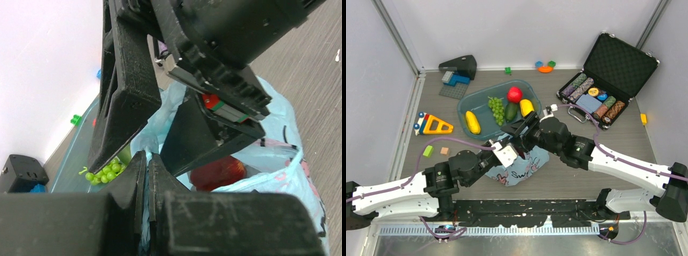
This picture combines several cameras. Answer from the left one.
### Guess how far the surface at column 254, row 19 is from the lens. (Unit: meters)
Approximately 0.109 meters

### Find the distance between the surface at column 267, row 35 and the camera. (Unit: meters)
Approximately 0.116 meters

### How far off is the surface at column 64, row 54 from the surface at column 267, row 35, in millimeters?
Approximately 656 millimeters

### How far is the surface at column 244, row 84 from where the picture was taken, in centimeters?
Approximately 12.5 centimeters

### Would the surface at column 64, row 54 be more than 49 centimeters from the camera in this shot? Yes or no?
Yes

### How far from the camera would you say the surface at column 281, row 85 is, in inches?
Approximately 17.5 inches

